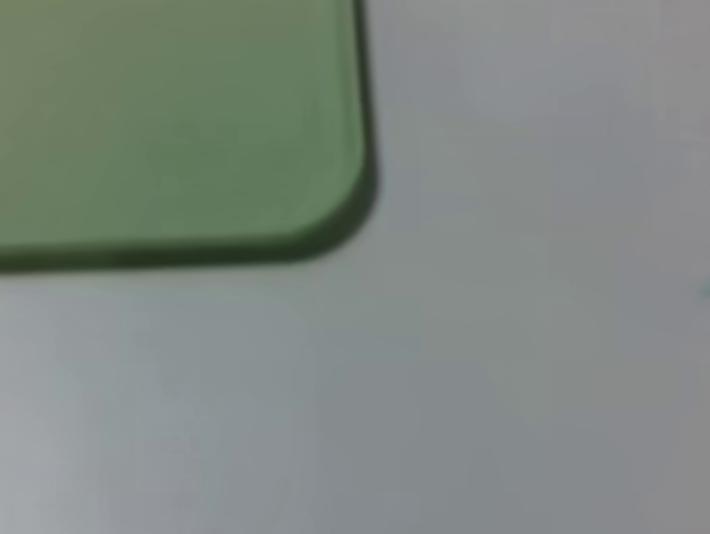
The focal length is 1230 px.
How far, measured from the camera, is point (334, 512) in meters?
0.360

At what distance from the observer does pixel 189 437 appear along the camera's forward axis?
1.205ft

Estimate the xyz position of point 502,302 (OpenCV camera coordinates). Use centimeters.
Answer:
(4.7, 1.1, 39.3)

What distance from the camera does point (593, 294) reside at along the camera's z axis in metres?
0.397

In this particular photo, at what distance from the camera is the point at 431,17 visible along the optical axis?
0.441 metres

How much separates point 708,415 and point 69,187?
0.213 metres

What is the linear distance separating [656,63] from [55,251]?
0.705 feet

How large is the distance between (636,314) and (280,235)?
0.115 meters

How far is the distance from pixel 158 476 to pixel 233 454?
2.3 centimetres

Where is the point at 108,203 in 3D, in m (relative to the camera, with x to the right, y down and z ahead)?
(-0.080, -0.021, 0.396)

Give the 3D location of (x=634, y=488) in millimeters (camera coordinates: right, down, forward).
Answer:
(83, 66, 369)

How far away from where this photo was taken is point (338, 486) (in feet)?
1.194

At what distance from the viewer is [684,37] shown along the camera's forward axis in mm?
442

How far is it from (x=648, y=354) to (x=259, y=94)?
6.03 inches

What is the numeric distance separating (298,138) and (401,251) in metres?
0.052

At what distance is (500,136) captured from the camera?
0.420m

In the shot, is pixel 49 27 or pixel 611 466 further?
pixel 49 27

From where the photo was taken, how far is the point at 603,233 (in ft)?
1.333

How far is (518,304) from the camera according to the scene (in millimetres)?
393

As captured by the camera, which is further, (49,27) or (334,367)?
(49,27)
